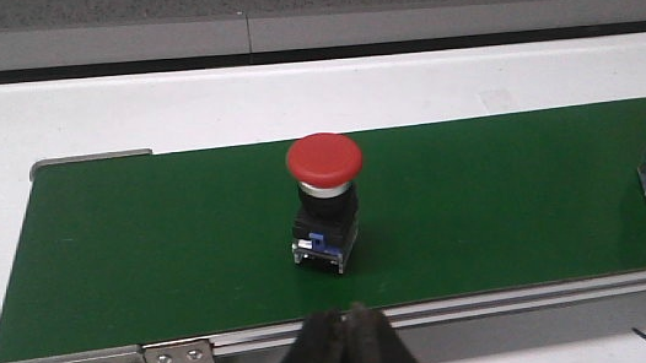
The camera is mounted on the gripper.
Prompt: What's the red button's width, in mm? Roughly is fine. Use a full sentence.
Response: The width across the red button works out to 37 mm.

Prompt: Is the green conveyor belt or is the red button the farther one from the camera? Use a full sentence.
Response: Between the green conveyor belt and the red button, the object deeper in the scene is the green conveyor belt.

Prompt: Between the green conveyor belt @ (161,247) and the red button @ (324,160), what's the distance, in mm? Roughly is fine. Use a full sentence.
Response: The green conveyor belt @ (161,247) and the red button @ (324,160) sit about 125 mm from each other.

